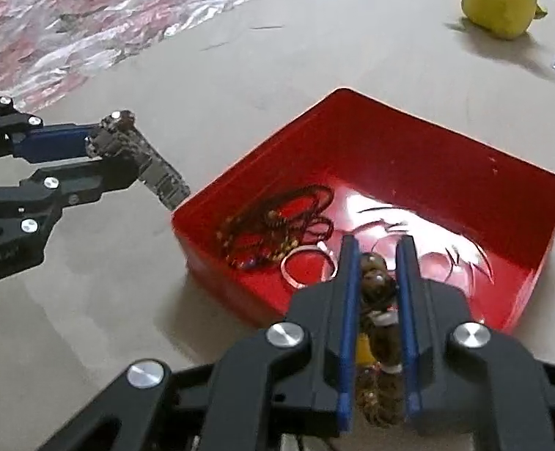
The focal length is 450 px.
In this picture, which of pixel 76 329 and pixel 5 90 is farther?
pixel 5 90

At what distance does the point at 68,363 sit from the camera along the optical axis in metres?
0.336

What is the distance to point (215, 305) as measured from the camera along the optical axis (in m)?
0.367

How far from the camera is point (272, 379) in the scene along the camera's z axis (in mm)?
81

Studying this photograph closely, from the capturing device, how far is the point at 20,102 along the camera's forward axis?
1.260 meters

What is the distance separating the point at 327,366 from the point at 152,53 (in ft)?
2.215

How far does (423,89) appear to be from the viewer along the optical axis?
1.747 feet

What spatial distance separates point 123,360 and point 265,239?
16.7cm

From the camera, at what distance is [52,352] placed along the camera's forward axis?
343 millimetres

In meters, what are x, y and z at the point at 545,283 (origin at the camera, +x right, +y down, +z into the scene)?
(0.225, 0.059, 0.336)

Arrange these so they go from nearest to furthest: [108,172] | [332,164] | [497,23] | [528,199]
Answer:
[108,172]
[528,199]
[332,164]
[497,23]

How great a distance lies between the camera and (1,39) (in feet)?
5.139

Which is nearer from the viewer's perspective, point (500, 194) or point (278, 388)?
point (278, 388)

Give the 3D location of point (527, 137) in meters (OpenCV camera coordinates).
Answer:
(0.288, -0.096, 0.457)

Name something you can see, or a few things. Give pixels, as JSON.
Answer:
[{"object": "metal band", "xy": [156, 174]}]

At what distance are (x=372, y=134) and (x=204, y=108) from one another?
0.222m

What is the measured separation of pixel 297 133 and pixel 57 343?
0.296 m

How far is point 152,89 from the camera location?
1.919ft
